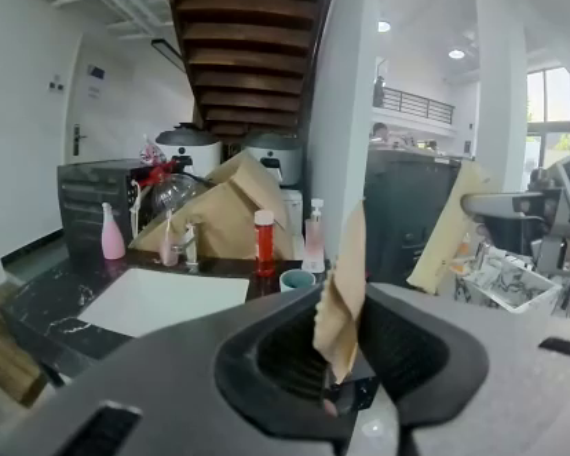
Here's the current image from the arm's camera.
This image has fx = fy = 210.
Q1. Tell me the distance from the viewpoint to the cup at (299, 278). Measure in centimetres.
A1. 53.9cm

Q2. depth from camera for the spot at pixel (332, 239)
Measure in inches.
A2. 48.1in

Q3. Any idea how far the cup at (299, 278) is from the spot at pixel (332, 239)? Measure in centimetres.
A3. 72.8cm

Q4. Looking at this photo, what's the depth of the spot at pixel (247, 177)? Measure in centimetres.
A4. 76.5cm

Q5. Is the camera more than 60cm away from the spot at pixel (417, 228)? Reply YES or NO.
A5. YES

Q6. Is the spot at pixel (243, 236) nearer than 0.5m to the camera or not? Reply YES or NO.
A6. NO

